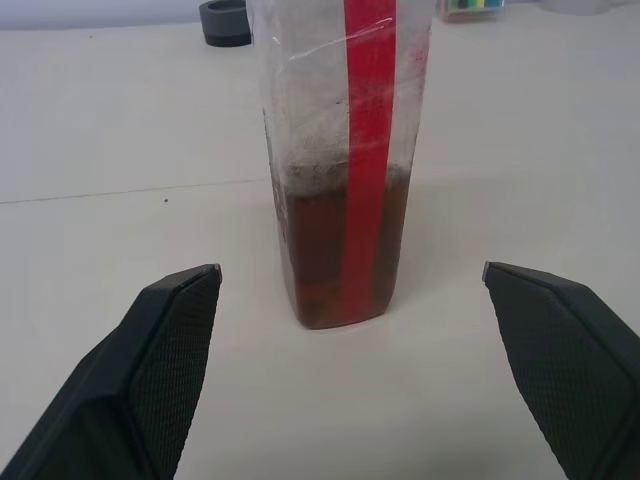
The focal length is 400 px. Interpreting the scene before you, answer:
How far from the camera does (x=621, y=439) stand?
0.197 ft

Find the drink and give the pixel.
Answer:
(330,250)

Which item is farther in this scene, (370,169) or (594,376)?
(370,169)

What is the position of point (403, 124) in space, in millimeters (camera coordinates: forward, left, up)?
(114, -24, 34)

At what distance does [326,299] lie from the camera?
0.149 meters

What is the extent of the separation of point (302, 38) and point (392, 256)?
0.080 meters

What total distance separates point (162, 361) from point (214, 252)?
128mm

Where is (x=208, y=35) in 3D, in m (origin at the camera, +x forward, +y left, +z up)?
(0.415, 0.118, 0.219)

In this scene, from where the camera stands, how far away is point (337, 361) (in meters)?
0.149

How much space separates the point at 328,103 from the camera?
0.106 meters

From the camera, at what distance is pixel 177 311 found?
74mm

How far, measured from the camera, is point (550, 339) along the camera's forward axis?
7.4 centimetres

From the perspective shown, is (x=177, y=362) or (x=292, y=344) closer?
(x=177, y=362)

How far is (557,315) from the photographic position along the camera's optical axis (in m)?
0.073

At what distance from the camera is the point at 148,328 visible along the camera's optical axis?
66 mm

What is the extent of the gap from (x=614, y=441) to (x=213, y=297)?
0.272 feet

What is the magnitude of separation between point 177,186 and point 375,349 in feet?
0.500

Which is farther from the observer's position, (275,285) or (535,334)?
(275,285)
